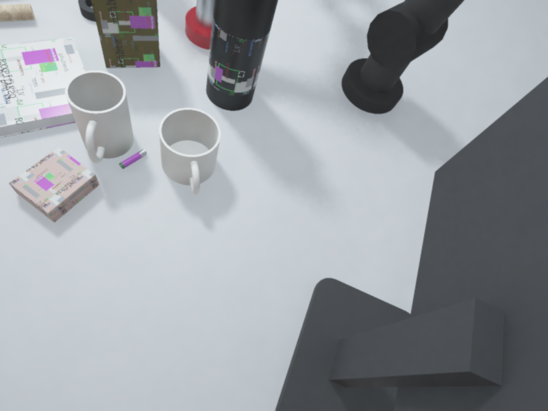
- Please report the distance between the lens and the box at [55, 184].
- The box at [55, 184] sits about 0.496 metres away.
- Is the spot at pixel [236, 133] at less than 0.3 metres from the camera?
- No
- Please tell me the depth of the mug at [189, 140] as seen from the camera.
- Estimated at 0.609 metres.
